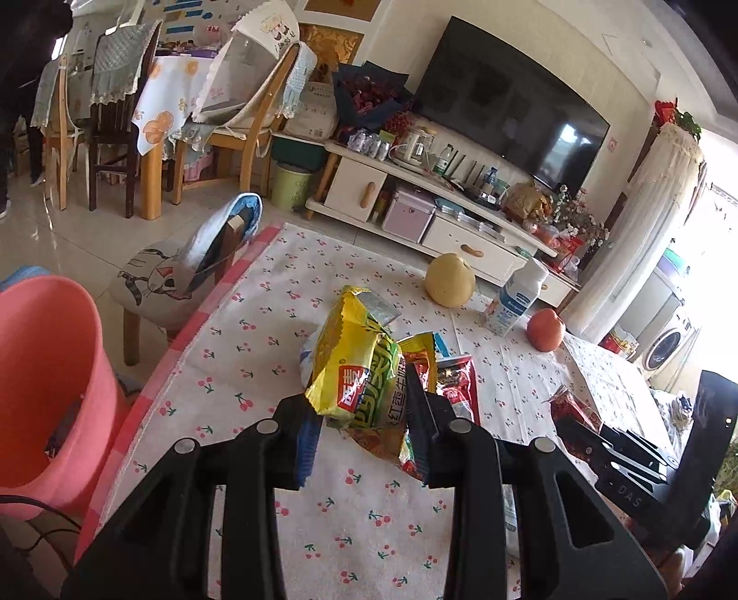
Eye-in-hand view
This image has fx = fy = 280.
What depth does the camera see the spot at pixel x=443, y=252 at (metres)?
1.49
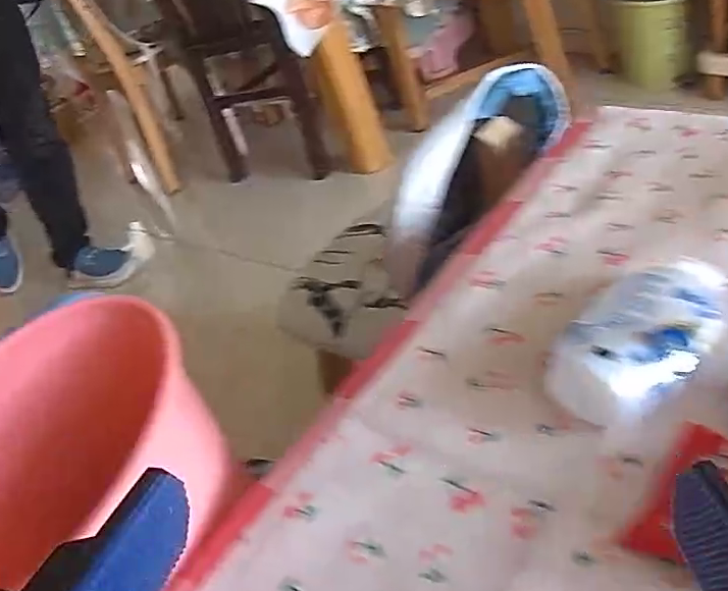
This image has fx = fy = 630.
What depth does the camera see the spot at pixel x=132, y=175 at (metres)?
2.09
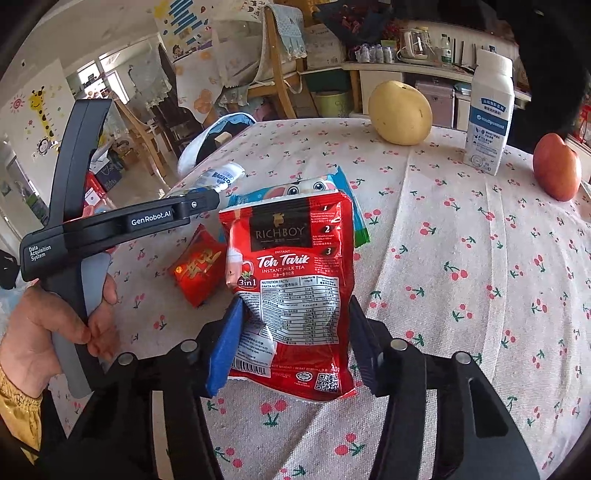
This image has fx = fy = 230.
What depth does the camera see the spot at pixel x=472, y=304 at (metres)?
0.11
